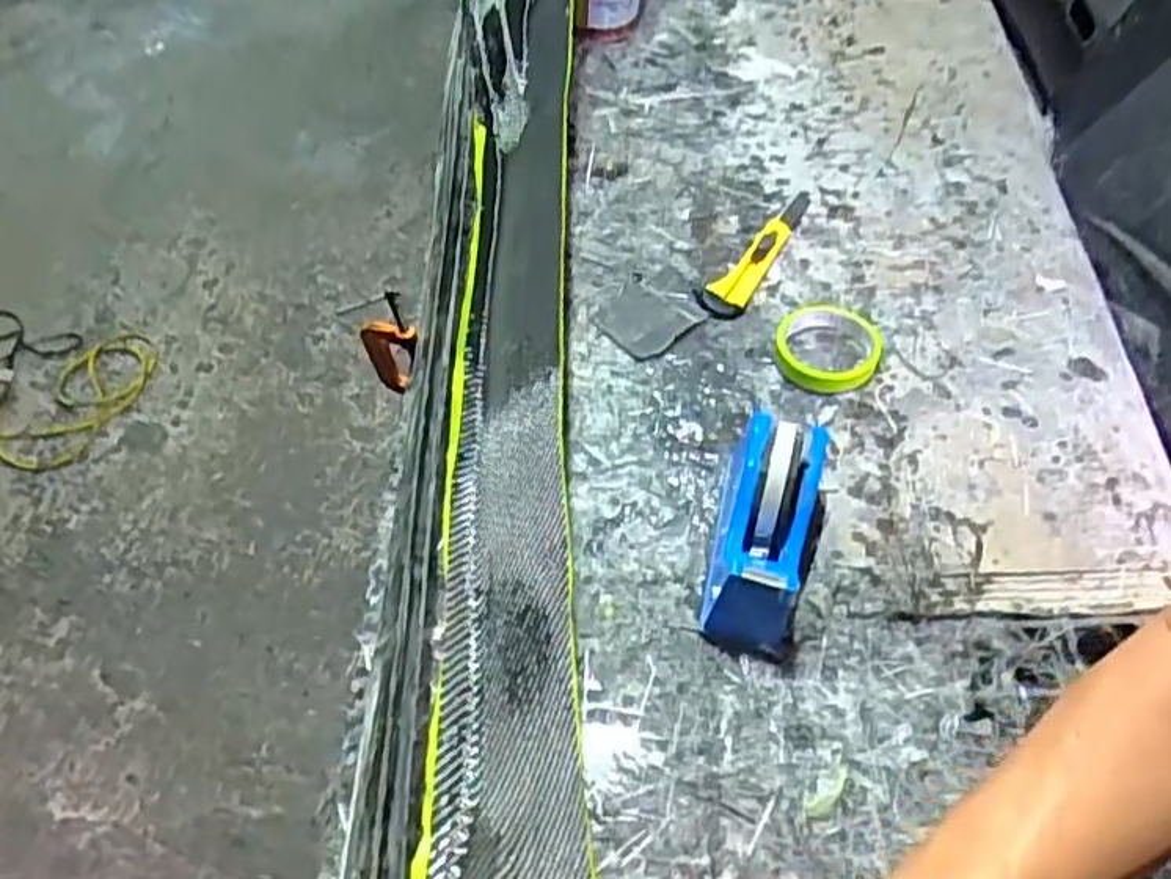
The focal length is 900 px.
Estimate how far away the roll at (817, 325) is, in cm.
81.2
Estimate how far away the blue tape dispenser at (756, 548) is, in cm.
66.1
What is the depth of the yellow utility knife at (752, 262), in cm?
89.6
